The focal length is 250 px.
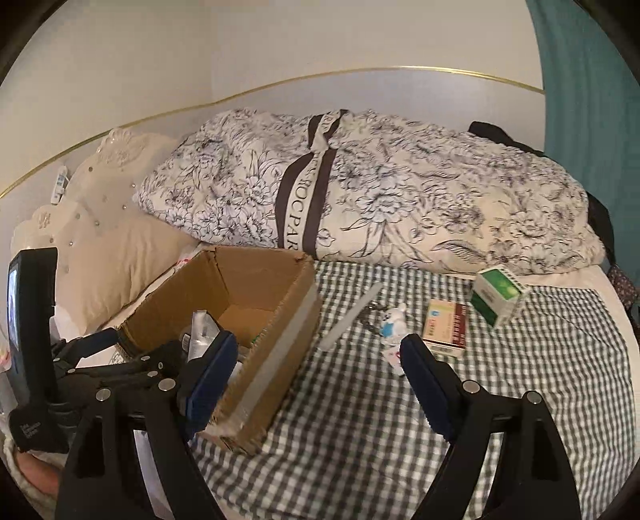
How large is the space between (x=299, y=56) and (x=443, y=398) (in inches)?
61.79

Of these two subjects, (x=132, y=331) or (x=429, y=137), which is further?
(x=429, y=137)

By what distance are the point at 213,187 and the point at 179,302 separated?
46.9 centimetres

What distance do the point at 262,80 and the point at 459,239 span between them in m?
1.46

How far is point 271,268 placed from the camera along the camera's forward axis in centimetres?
41.1

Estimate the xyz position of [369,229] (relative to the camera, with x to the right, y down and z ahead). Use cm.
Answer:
(10.9, -8.5, 52.9)

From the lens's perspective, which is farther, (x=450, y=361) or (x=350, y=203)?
(x=350, y=203)

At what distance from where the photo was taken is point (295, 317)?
0.32m

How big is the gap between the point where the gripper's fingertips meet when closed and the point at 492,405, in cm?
9.1

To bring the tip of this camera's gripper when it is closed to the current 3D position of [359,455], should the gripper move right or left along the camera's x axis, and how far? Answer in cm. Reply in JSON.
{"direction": "right", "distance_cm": 4.8}

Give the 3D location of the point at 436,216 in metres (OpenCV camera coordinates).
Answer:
(0.257, -0.115, 0.494)

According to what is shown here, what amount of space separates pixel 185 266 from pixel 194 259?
0.084 ft

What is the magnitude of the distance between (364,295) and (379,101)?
3.466ft

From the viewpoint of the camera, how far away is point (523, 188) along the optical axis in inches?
18.53

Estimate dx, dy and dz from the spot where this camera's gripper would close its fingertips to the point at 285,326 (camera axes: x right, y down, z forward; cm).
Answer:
(-4.2, 3.2, 16.1)

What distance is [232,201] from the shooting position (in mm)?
646

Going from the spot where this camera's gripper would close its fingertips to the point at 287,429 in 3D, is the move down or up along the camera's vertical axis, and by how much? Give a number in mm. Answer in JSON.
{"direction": "down", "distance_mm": 179}

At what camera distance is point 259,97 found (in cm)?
124.5

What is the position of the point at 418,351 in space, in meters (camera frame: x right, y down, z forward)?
(0.042, 0.035, 0.094)

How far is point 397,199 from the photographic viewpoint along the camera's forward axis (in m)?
0.53

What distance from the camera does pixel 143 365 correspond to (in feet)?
0.41

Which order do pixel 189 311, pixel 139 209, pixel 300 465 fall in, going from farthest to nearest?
pixel 139 209
pixel 189 311
pixel 300 465

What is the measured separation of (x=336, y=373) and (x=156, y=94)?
1722mm

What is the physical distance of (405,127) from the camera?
0.70 m

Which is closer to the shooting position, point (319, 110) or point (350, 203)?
point (350, 203)

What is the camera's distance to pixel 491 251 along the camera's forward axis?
455 millimetres

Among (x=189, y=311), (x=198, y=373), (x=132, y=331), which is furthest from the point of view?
(x=189, y=311)
